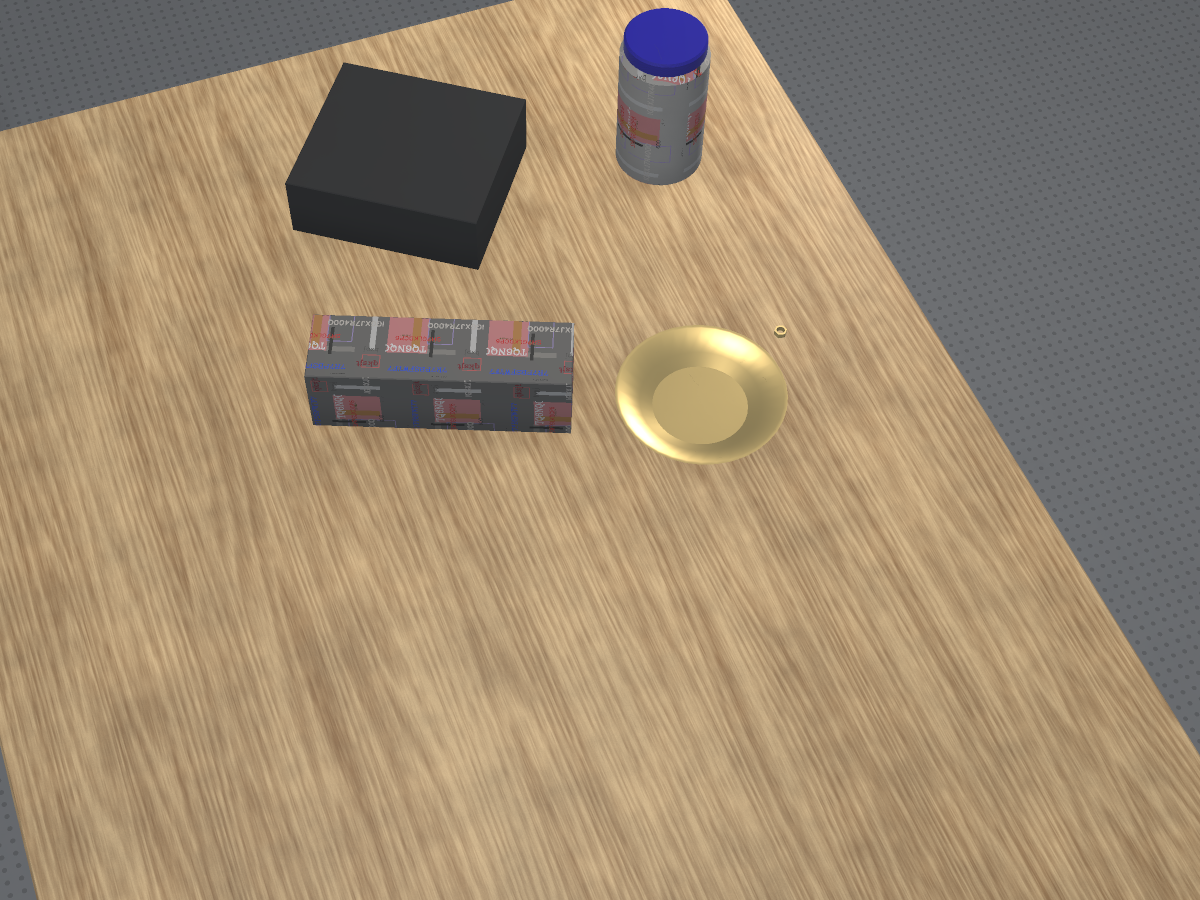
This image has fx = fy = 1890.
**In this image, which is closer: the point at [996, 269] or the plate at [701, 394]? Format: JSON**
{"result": "plate at [701, 394]"}

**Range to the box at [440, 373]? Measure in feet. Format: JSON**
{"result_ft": 4.9}

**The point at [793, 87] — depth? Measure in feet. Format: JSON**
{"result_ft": 9.5}

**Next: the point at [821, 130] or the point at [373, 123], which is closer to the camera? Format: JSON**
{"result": "point at [373, 123]"}

